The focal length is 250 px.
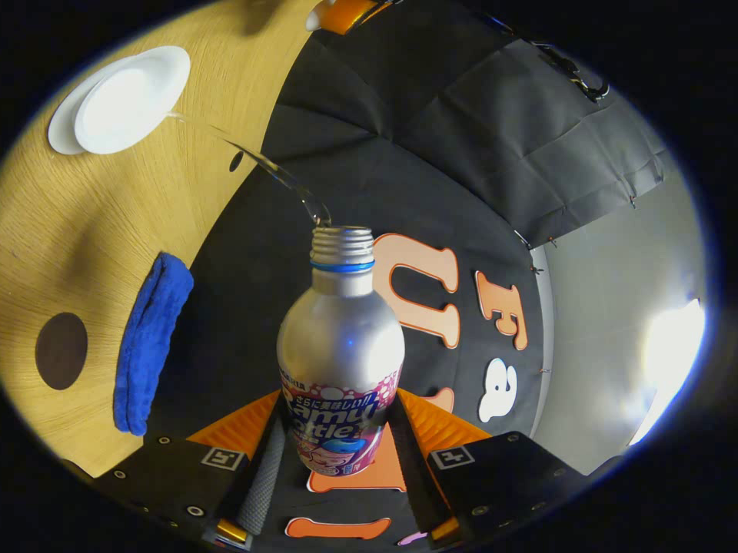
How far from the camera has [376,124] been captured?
0.68 metres

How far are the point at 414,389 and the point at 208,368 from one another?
0.46 meters

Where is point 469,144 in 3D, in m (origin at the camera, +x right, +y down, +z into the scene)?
(0.408, -0.576, 0.771)

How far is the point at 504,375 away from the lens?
707 mm

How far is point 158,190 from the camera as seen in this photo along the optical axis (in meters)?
0.22

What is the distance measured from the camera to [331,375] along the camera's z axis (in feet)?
0.29

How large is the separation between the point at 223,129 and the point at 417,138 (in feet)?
2.27

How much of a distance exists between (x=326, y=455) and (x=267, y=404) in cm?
5.2

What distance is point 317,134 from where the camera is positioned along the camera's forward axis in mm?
595

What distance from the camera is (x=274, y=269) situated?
1.681 ft

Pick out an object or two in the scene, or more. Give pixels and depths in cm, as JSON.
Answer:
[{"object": "bottle", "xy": [340, 353], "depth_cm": 9.0}]

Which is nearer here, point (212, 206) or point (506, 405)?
point (212, 206)

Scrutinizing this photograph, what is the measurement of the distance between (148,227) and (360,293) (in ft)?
1.07

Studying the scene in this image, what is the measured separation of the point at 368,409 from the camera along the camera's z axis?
10.0cm

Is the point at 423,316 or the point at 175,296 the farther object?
the point at 423,316

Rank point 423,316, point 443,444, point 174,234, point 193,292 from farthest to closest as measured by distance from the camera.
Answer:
point 423,316 > point 193,292 > point 174,234 > point 443,444

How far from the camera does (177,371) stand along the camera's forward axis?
357 mm

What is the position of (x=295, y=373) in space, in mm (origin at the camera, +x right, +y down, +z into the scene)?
(-30, 47, 93)
